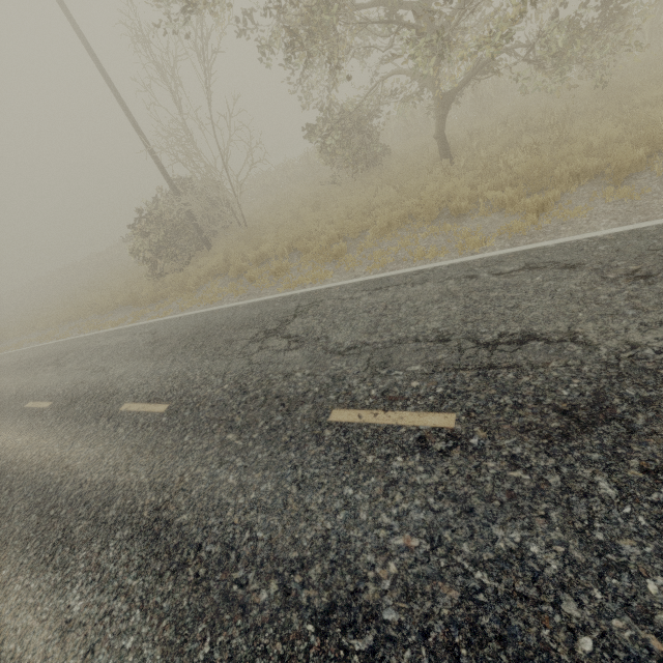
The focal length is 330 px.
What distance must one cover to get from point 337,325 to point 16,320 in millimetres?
32869

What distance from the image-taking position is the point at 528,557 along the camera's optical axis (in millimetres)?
2336

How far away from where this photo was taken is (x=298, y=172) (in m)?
23.7

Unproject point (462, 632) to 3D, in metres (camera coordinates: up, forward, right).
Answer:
(-1.99, 2.19, 0.87)

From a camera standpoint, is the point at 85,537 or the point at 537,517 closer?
the point at 537,517

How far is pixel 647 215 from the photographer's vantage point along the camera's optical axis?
5.07 m

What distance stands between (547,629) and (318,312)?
17.4 ft

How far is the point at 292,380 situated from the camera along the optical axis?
5078 mm

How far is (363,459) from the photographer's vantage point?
349 cm

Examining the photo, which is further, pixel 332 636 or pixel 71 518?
pixel 71 518

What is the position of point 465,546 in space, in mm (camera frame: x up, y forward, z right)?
(-1648, 2541, 1028)

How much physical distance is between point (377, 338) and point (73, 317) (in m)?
18.9

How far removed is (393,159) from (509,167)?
7019mm

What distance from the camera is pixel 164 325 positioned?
1004cm

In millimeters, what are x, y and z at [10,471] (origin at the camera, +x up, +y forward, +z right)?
(-2789, 6586, -6370)

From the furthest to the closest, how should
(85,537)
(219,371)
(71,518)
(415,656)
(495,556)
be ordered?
(219,371) → (71,518) → (85,537) → (495,556) → (415,656)

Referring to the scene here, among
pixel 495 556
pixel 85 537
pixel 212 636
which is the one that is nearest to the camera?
pixel 495 556

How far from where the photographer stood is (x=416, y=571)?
8.36 ft

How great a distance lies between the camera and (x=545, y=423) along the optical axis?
3002 millimetres

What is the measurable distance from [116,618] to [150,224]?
618 inches

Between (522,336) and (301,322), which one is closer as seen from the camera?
(522,336)

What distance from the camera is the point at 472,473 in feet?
9.60

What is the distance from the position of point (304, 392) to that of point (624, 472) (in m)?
3.44
